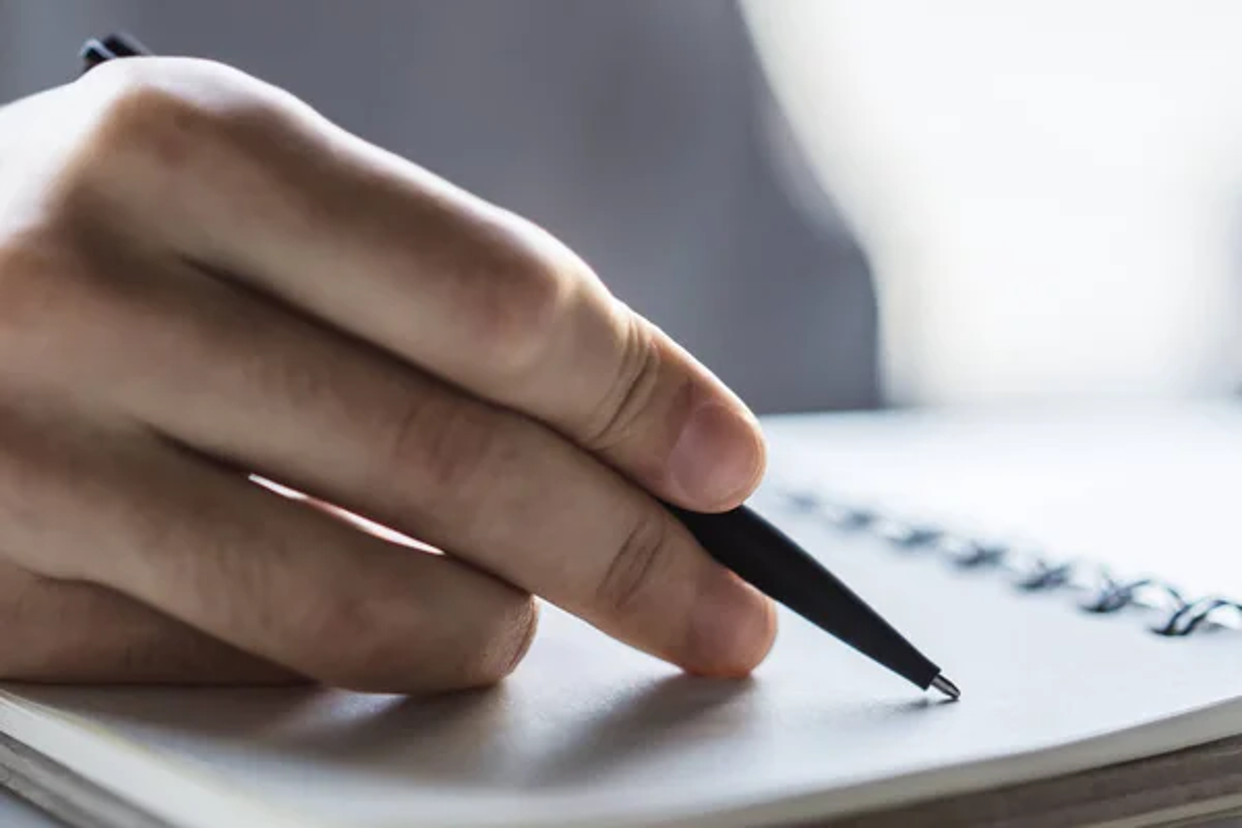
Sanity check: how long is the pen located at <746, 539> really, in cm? Roughly 13.2 cm at its longest.
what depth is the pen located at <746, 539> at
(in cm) 28.4 cm, roughly.
